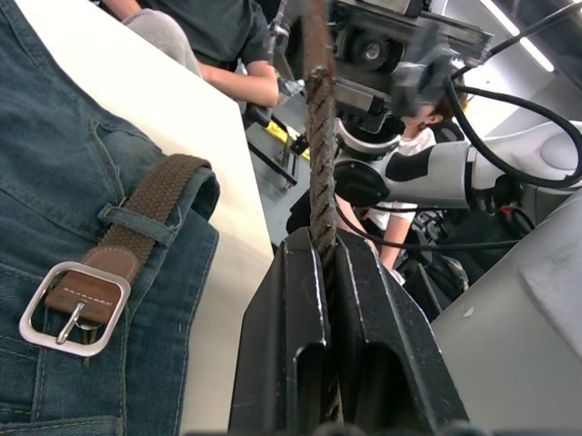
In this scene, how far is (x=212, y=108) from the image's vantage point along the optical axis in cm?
56.6

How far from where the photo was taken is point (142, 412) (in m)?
0.174

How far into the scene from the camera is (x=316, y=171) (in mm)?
81

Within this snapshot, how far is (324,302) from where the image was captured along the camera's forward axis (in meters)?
0.065

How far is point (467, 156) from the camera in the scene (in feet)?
1.086

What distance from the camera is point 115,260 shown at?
8.34 inches

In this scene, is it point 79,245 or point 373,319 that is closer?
point 373,319

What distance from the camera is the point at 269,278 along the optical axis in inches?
2.83

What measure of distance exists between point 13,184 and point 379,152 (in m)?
0.272

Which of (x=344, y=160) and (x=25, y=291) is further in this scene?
(x=344, y=160)

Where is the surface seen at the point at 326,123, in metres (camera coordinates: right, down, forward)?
(0.008, -0.021, 0.080)

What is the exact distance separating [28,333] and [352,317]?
0.166 m

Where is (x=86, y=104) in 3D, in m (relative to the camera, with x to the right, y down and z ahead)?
(-0.190, -0.104, 0.332)

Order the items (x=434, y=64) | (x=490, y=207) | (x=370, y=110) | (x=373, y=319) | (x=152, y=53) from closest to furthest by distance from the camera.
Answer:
1. (x=373, y=319)
2. (x=434, y=64)
3. (x=370, y=110)
4. (x=490, y=207)
5. (x=152, y=53)

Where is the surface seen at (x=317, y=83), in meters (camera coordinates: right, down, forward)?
(0.006, -0.030, 0.081)

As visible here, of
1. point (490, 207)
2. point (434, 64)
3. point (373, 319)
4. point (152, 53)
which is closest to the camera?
point (373, 319)

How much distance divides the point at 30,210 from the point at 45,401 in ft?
0.372

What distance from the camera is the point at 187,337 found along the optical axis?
0.223 metres

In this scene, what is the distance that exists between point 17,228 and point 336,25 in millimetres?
204

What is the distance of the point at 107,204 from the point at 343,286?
0.232 m

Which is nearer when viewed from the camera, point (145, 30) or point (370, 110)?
point (370, 110)

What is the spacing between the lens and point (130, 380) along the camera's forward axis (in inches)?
7.10

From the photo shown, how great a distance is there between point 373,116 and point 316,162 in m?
0.143
